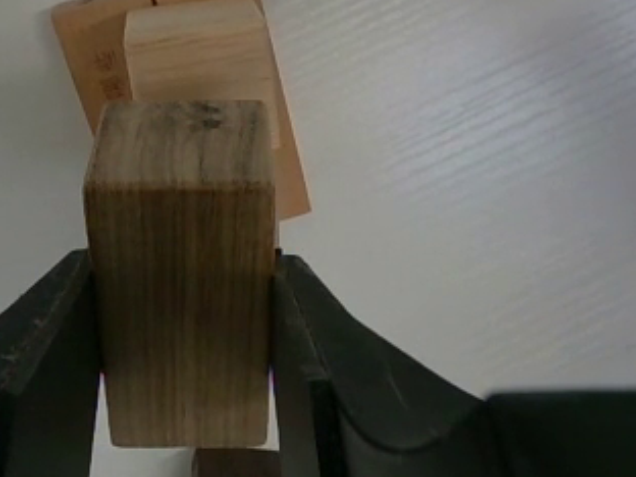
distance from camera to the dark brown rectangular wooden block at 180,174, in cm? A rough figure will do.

About 12 cm.

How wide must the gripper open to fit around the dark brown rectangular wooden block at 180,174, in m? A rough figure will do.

About 0.03 m.

